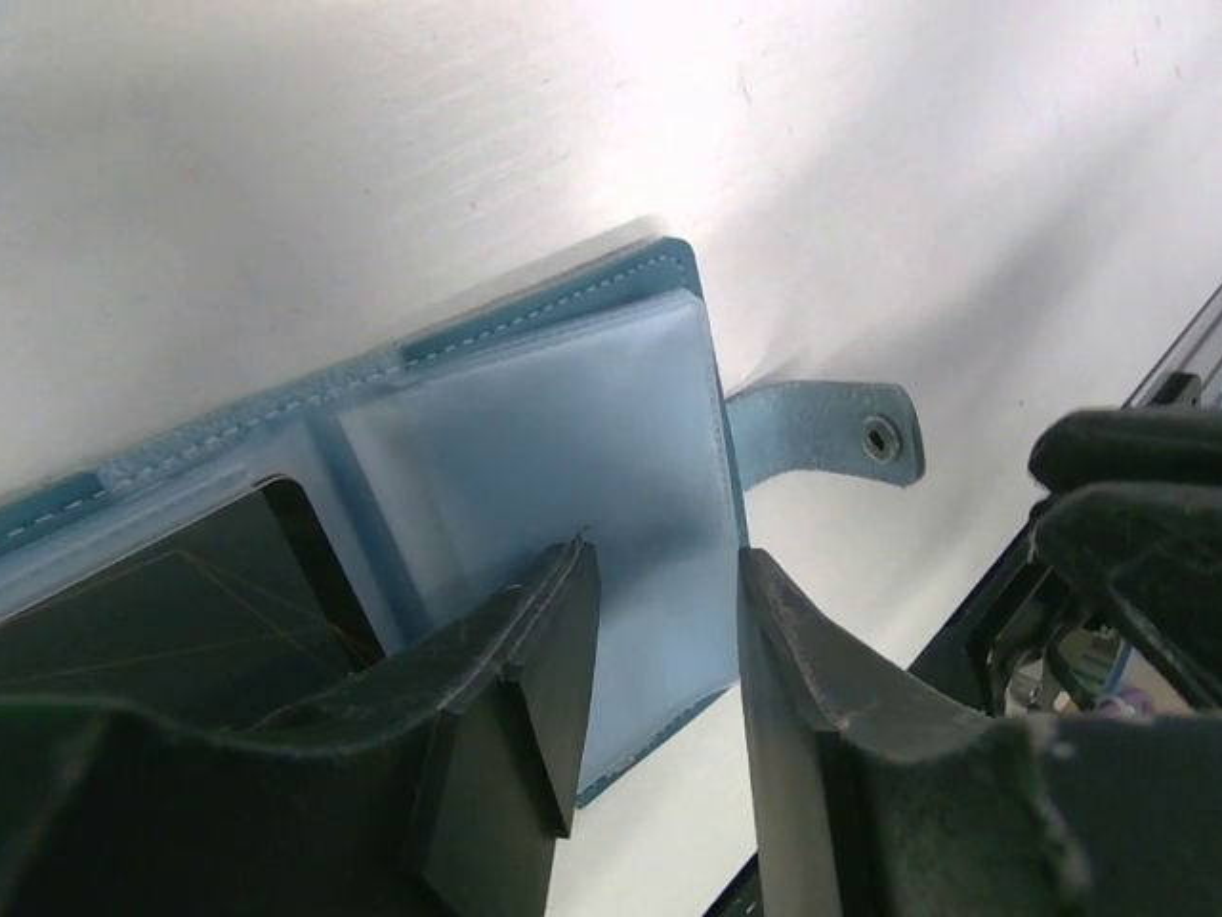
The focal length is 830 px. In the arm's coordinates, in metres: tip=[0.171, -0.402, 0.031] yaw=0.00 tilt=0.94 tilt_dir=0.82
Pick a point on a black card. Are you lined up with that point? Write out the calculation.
Black card: pixel (214, 629)
Where the gripper would land if lowered vertically: (616, 541)
Offset right in the picture ≈ -0.070 m
Offset up in the picture ≈ 0.004 m
Picture right, in the arm's axes = (cos(yaw), sin(yaw)) = (cos(0.00), sin(0.00)) = (1.000, 0.000)
Picture up, in the arm's axes = (-sin(yaw), cos(yaw)) = (0.000, 1.000)
Move = offset right · picture right + offset up · picture up = -0.070 · (1.000, 0.000) + 0.004 · (0.000, 1.000) = (-0.070, 0.004) m
New position = tip + move = (0.171, -0.402) + (-0.070, 0.004) = (0.101, -0.398) m
Distance to move = √((-0.070)² + 0.004²) = 0.070 m
Lined up (within 0.02 m)? 0.070 ≥ 0.02, so no
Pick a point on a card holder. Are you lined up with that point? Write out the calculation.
Card holder: pixel (527, 430)
Where the gripper would land if lowered vertically: (616, 541)
Offset right in the picture ≈ -0.019 m
Offset up in the picture ≈ 0.024 m
Picture right, in the arm's axes = (cos(yaw), sin(yaw)) = (cos(0.00), sin(0.00)) = (1.000, 0.000)
Picture up, in the arm's axes = (-sin(yaw), cos(yaw)) = (0.000, 1.000)
Move = offset right · picture right + offset up · picture up = -0.019 · (1.000, 0.000) + 0.024 · (0.000, 1.000) = (-0.019, 0.024) m
New position = tip + move = (0.171, -0.402) + (-0.019, 0.024) = (0.152, -0.378) m
Distance to move = √((-0.019)² + 0.024²) = 0.031 m
Lined up (within 0.02 m)? 0.031 ≥ 0.02, so no
